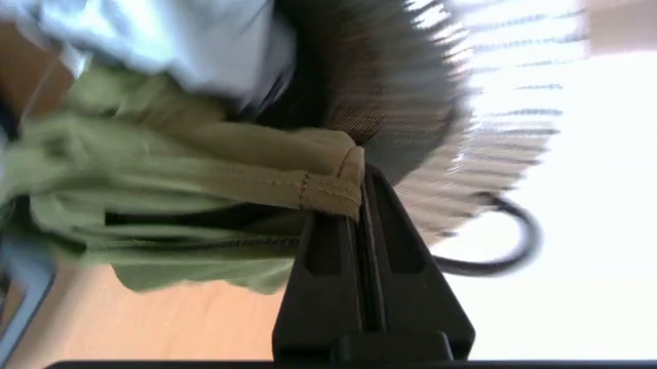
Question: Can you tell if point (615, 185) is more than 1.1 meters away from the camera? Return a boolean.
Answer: False

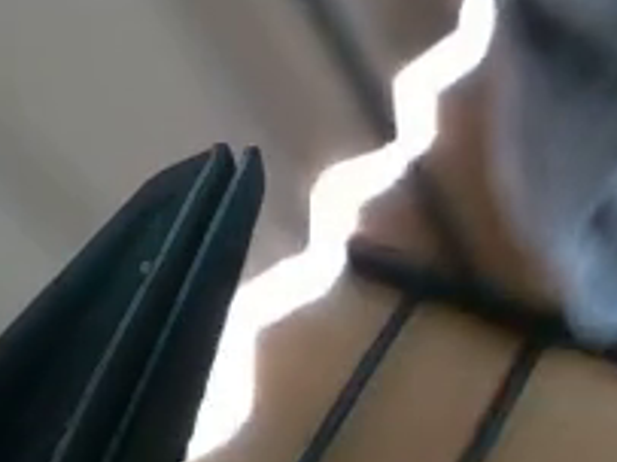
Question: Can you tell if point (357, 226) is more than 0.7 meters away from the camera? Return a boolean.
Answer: True

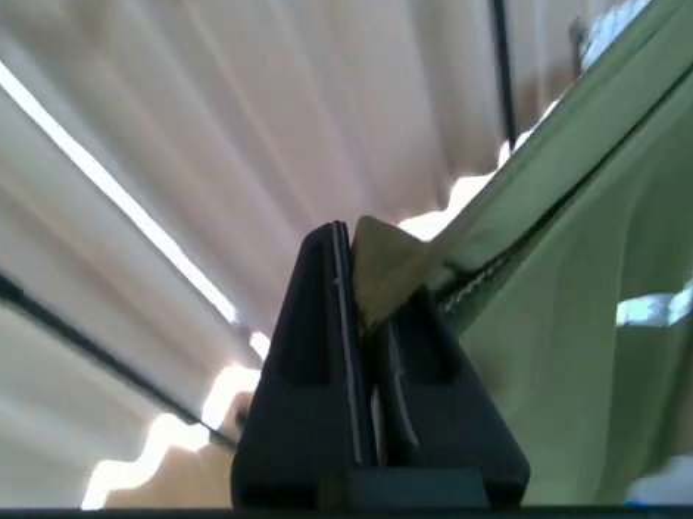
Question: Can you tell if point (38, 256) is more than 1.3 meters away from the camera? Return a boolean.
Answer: False

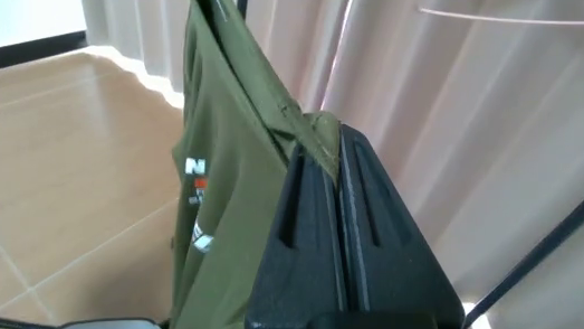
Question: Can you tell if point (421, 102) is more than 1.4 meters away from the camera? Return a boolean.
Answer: False

